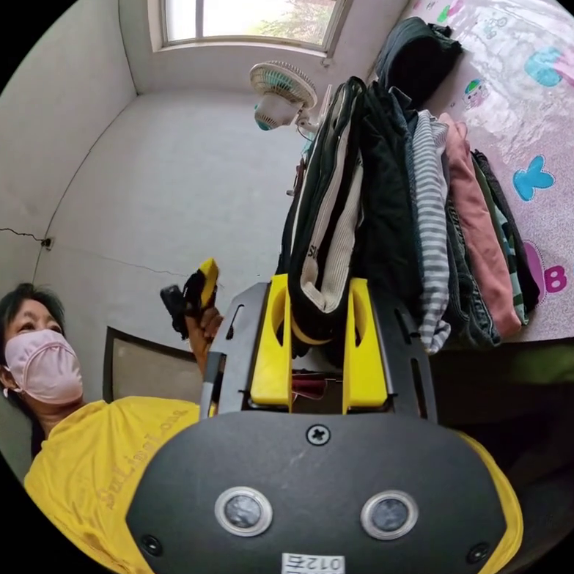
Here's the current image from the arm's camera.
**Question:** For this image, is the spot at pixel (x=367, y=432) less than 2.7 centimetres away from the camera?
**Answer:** no

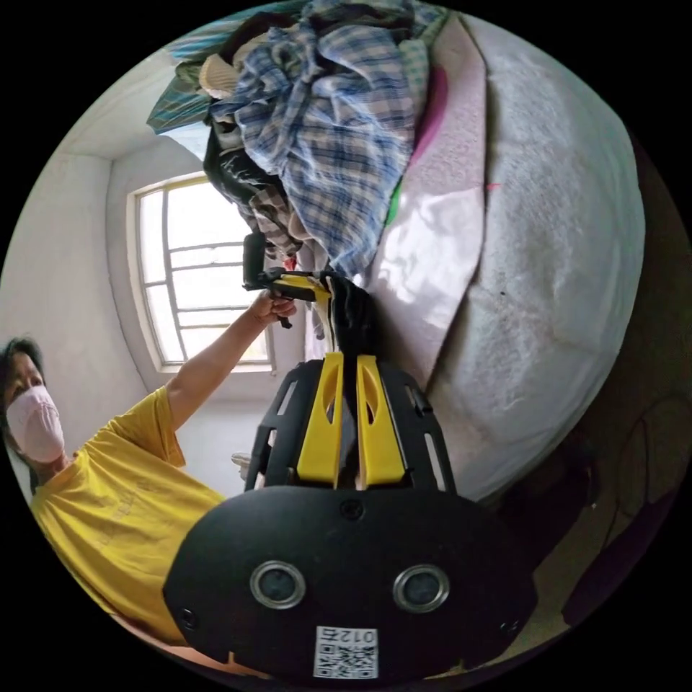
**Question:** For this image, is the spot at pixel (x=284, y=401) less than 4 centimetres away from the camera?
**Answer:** no

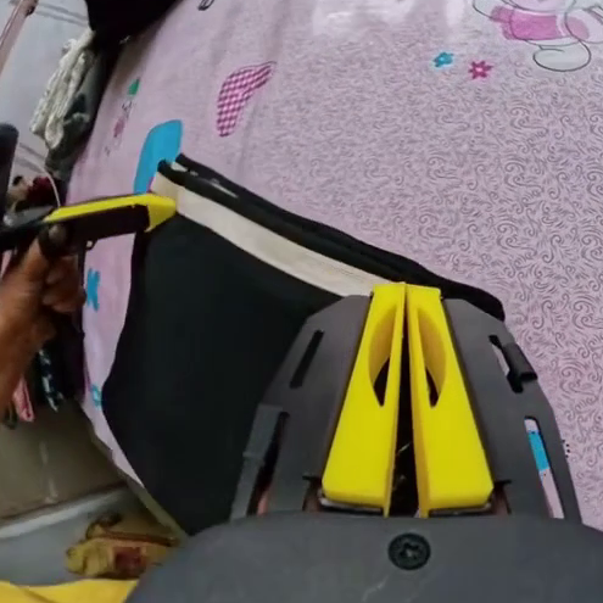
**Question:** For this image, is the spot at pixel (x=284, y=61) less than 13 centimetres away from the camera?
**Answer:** no

